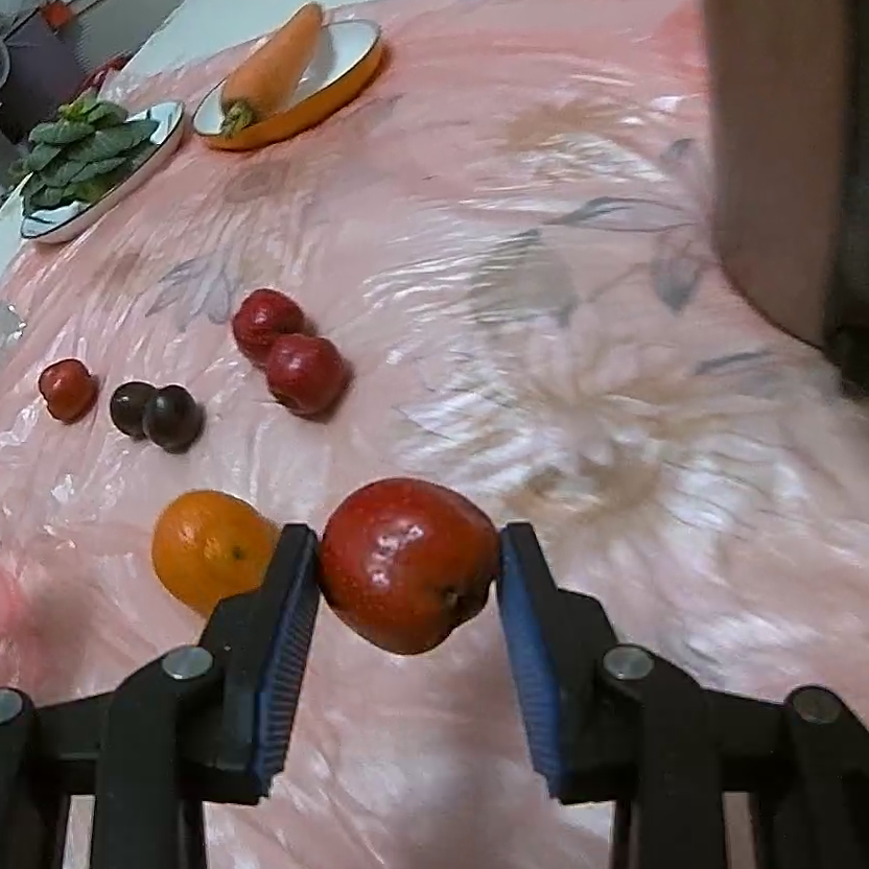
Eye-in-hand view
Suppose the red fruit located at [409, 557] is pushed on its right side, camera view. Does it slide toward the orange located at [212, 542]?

Yes

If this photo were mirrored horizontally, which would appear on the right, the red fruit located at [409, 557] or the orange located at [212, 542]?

The orange

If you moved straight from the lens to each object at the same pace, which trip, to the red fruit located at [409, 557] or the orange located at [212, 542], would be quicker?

The red fruit

